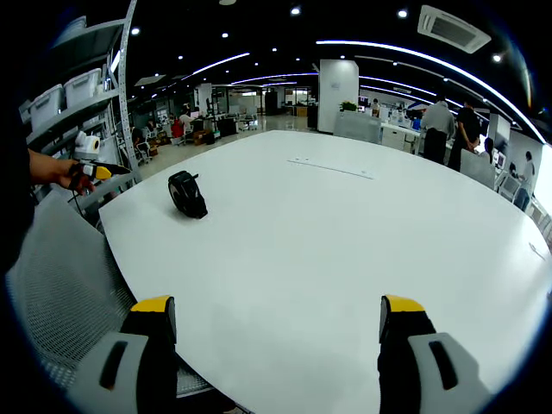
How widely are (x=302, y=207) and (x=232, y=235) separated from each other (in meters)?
0.15

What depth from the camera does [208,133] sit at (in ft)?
13.08

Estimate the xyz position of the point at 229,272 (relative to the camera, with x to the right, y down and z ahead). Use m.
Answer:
(-0.067, 0.082, 0.234)

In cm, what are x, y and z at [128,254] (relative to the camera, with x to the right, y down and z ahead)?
(-28.3, 7.7, 25.2)

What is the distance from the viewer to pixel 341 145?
82.6cm

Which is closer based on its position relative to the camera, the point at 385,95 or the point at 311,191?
the point at 311,191

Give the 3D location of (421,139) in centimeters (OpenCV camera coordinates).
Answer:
(218.3, -113.5, 199.2)

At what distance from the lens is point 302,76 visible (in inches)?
189.86

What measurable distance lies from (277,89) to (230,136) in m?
2.60

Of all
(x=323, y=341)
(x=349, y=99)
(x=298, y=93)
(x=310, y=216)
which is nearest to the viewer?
(x=323, y=341)

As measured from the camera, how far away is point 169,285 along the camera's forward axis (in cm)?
20.8

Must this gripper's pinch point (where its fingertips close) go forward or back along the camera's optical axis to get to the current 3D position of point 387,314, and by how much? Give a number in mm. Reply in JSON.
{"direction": "back", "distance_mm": 45}

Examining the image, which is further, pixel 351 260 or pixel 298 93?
pixel 298 93

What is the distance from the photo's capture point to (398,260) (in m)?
0.23

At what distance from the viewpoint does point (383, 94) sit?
4.74 m

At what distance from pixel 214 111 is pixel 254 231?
5.45 meters

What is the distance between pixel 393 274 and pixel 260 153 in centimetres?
61.9

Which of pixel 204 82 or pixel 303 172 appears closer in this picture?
pixel 303 172

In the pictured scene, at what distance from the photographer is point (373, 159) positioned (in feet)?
2.13

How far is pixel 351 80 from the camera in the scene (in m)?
4.15

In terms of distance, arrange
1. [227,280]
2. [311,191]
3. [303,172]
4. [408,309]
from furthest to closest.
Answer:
[303,172], [311,191], [227,280], [408,309]

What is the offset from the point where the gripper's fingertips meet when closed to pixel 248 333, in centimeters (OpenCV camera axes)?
(-3.6, 6.7, 3.8)

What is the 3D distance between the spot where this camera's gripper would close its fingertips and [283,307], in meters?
0.08

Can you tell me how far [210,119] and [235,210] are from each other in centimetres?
482.6

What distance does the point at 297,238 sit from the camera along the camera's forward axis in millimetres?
289

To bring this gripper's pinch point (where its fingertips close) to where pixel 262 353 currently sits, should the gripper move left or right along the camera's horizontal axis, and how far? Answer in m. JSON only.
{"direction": "left", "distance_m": 0.021}

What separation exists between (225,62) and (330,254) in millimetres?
6274
